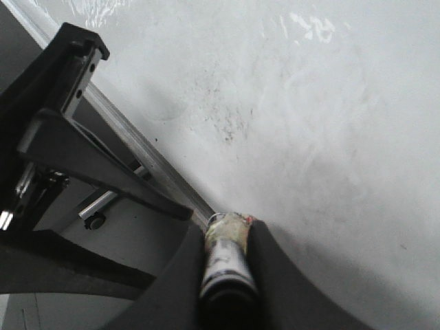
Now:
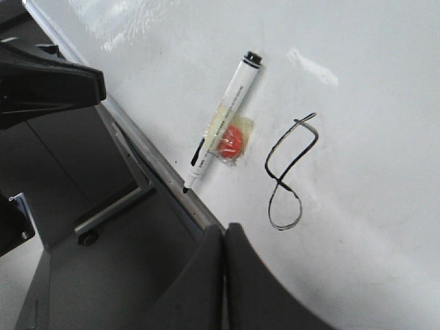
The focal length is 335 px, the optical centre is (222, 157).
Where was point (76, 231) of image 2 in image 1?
[81, 215]
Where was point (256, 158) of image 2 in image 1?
[260, 127]
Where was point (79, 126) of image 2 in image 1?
hidden
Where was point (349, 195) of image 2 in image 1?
[411, 174]
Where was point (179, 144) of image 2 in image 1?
[158, 116]
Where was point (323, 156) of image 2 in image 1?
[363, 116]
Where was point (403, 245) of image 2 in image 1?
out of view
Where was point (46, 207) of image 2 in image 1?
hidden
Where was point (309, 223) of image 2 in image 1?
[346, 217]
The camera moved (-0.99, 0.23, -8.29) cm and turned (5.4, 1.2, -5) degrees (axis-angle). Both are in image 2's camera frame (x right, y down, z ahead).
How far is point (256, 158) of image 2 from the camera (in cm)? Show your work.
Match in image 1: (260, 127)
Lens distortion: small
Without the rotation = (260, 127) rotated by (-5.4, -1.2, 5) degrees = (254, 162)
Shift in y = 162 - 158 = 4 px, too small to triangulate
Depth ≈ 27.9 cm
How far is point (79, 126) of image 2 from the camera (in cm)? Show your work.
Match in image 1: hidden, so can't triangulate
Depth ≈ 104.7 cm
